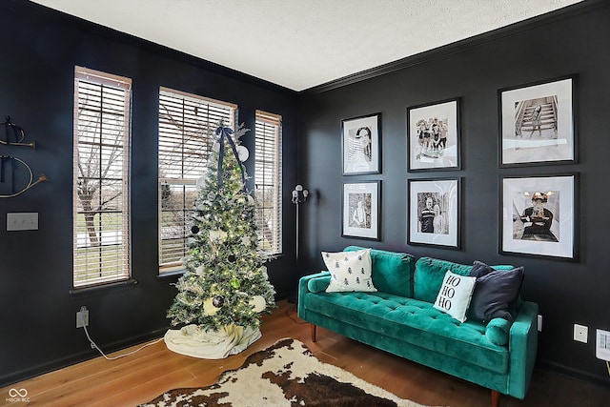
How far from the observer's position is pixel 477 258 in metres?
3.02

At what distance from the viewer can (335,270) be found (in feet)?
10.7

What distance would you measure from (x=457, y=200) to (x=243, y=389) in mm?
2504

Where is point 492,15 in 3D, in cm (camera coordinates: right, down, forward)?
(153, -153, 262)

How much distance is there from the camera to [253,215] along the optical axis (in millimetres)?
3230

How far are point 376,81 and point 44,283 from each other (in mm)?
3781

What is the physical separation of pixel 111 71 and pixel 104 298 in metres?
2.03

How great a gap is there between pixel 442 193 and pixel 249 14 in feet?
7.92

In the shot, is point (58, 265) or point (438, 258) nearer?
point (58, 265)

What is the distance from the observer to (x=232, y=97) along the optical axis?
3836 mm

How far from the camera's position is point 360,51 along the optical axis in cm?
327

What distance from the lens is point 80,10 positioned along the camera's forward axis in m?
2.55

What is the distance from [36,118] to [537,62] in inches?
162

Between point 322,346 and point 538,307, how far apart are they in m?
1.90

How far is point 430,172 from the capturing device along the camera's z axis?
3.32 meters

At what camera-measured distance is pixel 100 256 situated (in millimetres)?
2871

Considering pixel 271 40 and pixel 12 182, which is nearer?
pixel 12 182

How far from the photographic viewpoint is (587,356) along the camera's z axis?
2.48 m

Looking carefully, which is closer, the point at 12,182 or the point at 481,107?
the point at 12,182

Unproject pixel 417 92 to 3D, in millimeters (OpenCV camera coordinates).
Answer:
(1203, -1178, 3414)

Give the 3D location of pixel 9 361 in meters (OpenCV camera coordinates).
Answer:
(-2.22, 1.19, 2.41)
